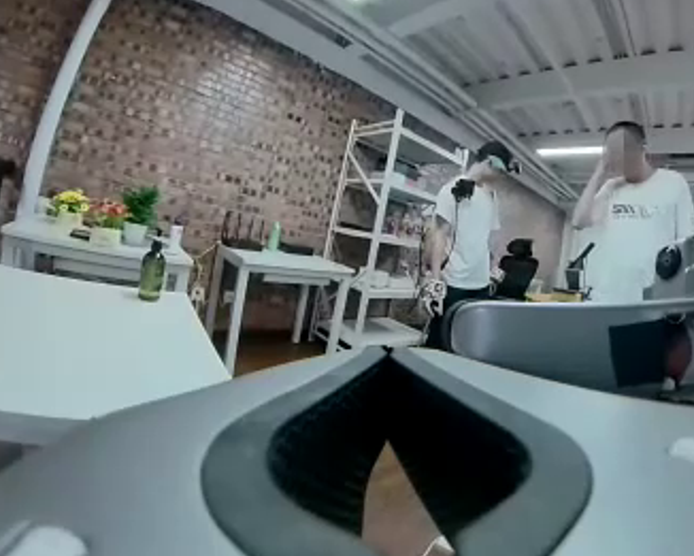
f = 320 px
Question: Camera-wise, pixel (98, 92) or pixel (286, 1), which is closer?
A. pixel (286, 1)
B. pixel (98, 92)
Answer: B

Question: Estimate the distance between the camera and pixel (663, 111).
A. 7.5 ft
B. 3.8 ft
Answer: A

Question: Less than 5 ft from the camera: is that where pixel (399, 329) is?
A. No
B. Yes
Answer: A

Question: the depth at pixel (537, 39)?
A. 2.5 ft
B. 1.2 ft
C. 5.1 ft
Answer: C

Question: Depth of pixel (403, 154) from the viewer?
A. 6.1 ft
B. 4.2 ft
C. 8.9 ft
D. 12.9 ft
Answer: C

